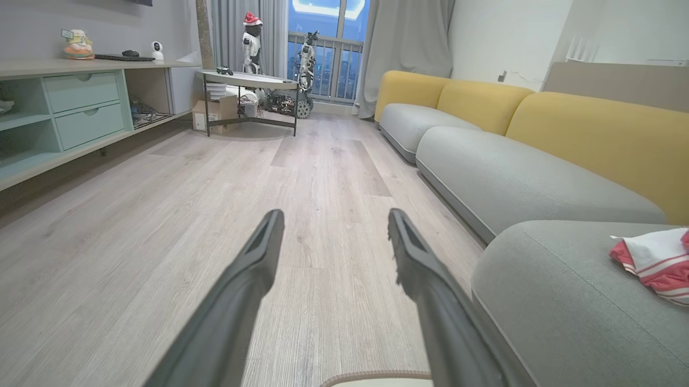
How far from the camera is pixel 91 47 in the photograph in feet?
4.795

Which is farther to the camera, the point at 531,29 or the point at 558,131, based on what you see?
the point at 531,29

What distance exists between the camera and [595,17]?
1750mm

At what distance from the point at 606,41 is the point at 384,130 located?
1.794 metres

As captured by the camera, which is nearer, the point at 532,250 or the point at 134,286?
the point at 532,250

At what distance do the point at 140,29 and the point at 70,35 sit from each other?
73.0 centimetres

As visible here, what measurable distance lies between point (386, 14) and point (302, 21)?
3.611ft

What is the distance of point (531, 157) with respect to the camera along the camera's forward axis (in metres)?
1.184

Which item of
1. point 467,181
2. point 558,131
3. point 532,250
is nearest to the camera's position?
point 532,250

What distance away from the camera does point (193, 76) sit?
2.001m

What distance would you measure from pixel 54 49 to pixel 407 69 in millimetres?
3244

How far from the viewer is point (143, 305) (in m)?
0.680

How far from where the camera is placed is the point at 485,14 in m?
2.672

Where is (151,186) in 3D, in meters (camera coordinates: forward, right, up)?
(1.256, -0.924, -0.008)

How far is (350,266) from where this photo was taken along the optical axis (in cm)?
91.5

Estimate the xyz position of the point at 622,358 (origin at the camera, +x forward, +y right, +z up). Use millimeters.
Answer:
(360, 420, -261)

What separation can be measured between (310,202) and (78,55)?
1427 millimetres

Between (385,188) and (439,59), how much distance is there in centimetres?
258.1

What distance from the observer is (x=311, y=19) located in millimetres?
3494

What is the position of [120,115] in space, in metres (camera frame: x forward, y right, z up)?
(1.336, -1.159, 0.363)

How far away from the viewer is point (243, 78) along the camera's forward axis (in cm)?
199.6

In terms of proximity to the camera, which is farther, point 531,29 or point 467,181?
point 531,29

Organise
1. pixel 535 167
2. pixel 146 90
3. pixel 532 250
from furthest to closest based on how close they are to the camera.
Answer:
pixel 146 90, pixel 535 167, pixel 532 250
